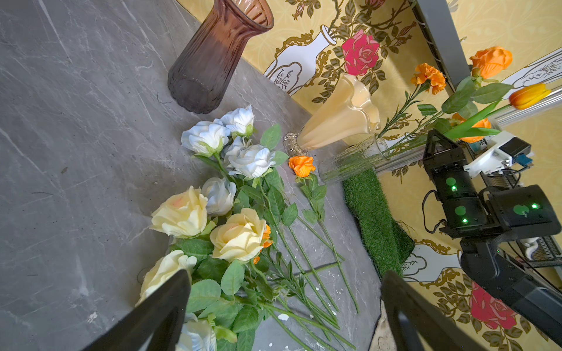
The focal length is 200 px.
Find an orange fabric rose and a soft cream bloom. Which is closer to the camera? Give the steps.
Orange fabric rose: at (301, 165), depth ≈ 53.2 cm
Soft cream bloom: at (180, 216), depth ≈ 24.0 cm
Depths: 24.0 < 53.2
Closer to the camera: soft cream bloom
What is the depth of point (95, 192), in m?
0.259
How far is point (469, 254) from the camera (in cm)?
32.7
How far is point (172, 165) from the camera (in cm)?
33.7
